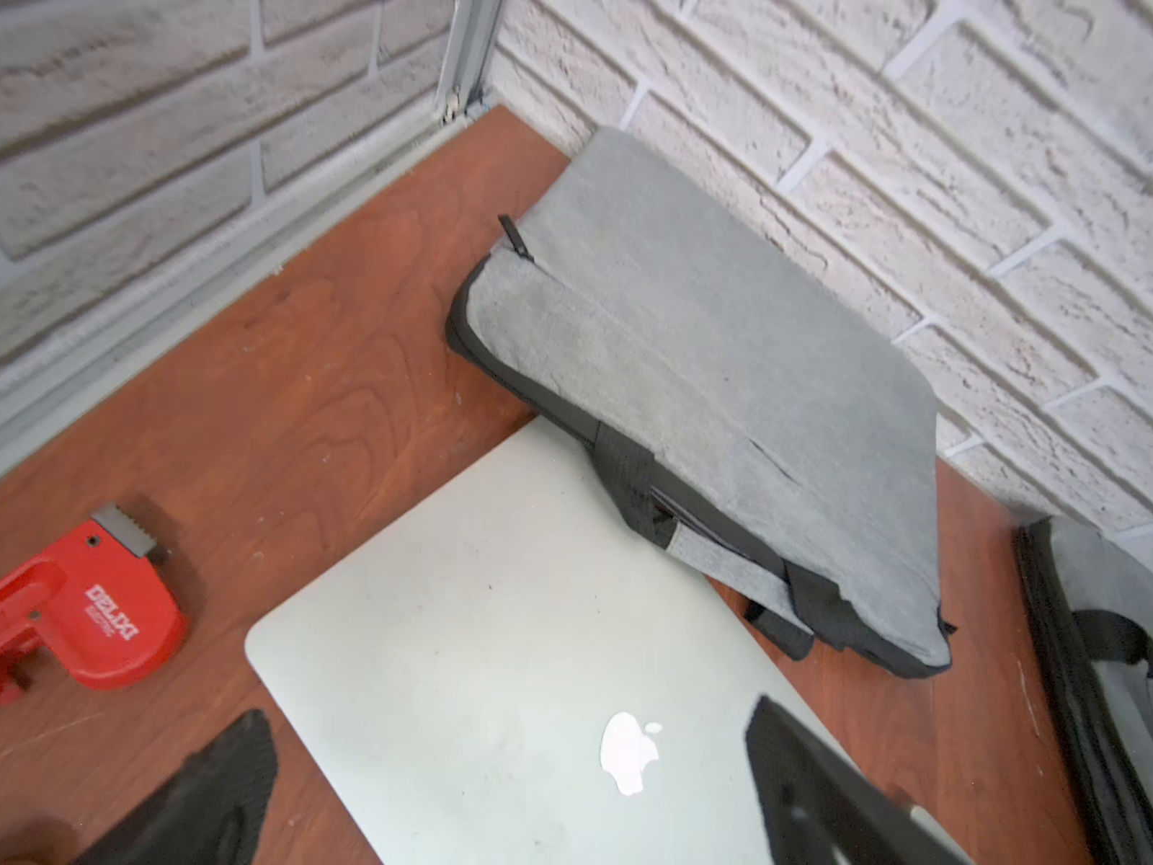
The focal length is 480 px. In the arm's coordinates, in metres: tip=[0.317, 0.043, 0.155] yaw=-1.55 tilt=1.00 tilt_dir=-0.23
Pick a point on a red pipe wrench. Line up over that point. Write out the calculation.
Red pipe wrench: at (6, 621)
Where the gripper would land: (402, 716)
Error right in the image ≈ -0.148 m
Error up in the image ≈ 0.028 m
Image right, in the arm's axes = (cos(yaw), sin(yaw)) = (cos(-1.55), sin(-1.55)) = (0.021, -1.000)
Image up, in the arm's axes = (-sin(yaw), cos(yaw)) = (1.000, 0.021)
Move = error right × image right + error up × image up = -0.148 × (0.021, -1.000) + 0.028 × (1.000, 0.021) = (0.025, 0.149) m
New position = tip + move = (0.317, 0.043) + (0.025, 0.149) = (0.342, 0.192) m
Distance to move = √(0.025² + 0.149²) = 0.151 m
Lined up before the move (within 0.02 m)? 0.151 ≥ 0.02, so no
